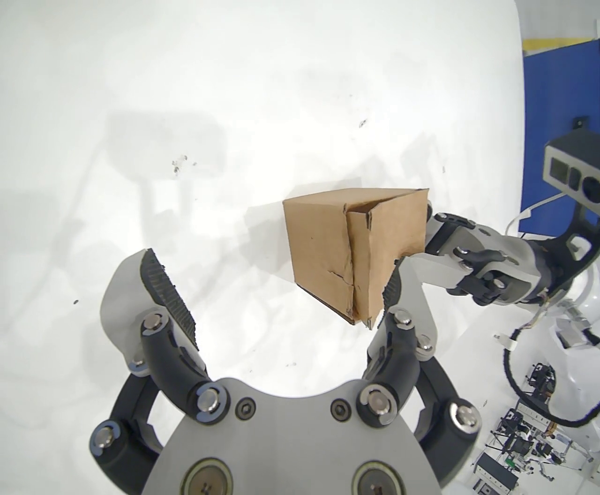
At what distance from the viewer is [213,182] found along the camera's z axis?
6.50 inches

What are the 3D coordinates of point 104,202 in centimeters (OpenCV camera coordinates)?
(-11.9, -3.3, 13.7)

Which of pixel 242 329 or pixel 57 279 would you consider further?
pixel 242 329

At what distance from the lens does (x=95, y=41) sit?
0.114m

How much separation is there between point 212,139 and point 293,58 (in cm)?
9.4

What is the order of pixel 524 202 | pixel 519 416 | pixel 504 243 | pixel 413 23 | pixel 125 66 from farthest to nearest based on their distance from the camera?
1. pixel 519 416
2. pixel 524 202
3. pixel 413 23
4. pixel 504 243
5. pixel 125 66

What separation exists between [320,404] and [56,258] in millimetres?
174

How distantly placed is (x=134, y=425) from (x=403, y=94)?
329 mm

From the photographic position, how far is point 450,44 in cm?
25.1

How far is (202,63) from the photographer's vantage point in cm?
14.4

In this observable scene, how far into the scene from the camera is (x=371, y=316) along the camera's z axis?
15.1 cm

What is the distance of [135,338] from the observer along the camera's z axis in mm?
72

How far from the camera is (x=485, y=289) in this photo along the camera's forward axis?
15.9cm

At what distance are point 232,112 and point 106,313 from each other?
0.152 m

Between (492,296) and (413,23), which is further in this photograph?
(413,23)

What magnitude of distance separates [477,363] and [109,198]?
154.19 inches

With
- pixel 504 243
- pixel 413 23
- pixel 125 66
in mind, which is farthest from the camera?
pixel 413 23

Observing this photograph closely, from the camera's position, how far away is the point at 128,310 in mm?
74

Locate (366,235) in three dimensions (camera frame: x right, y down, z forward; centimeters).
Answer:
(4.4, -1.1, 13.1)

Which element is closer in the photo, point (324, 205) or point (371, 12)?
point (324, 205)

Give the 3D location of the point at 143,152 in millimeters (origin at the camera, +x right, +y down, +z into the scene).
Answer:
(-96, -66, 141)

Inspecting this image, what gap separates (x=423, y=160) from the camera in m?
0.273

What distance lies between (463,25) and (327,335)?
0.430 m
